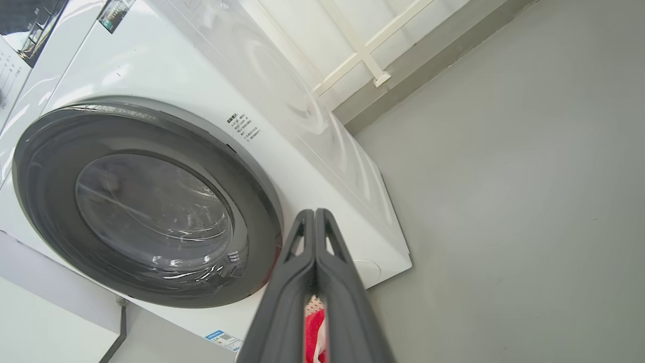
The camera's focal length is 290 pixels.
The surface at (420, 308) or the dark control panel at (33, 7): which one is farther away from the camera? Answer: the surface at (420, 308)
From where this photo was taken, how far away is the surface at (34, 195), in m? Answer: ~0.449 metres
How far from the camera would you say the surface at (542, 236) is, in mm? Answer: ~503 millimetres
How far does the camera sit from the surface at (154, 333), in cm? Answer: ~131.5 centimetres
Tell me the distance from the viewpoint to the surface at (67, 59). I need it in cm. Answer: ~36.4 centimetres
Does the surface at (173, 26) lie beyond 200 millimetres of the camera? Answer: yes
